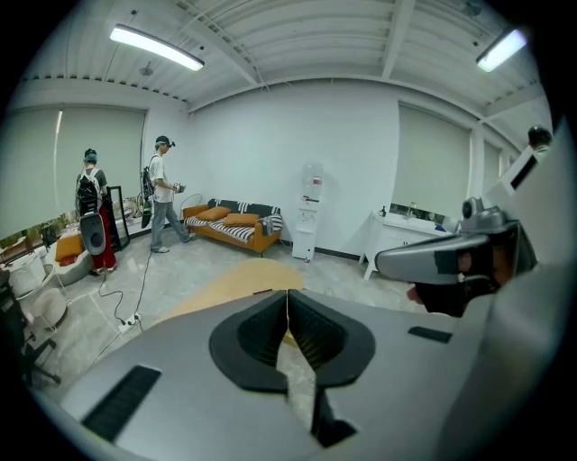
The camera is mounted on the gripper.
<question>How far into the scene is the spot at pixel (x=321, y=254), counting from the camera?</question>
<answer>about 7.0 ft</answer>
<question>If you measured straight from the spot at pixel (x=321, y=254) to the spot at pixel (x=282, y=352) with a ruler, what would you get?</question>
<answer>about 5.3 ft</answer>
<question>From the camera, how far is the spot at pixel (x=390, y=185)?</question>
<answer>about 5.1 ft</answer>
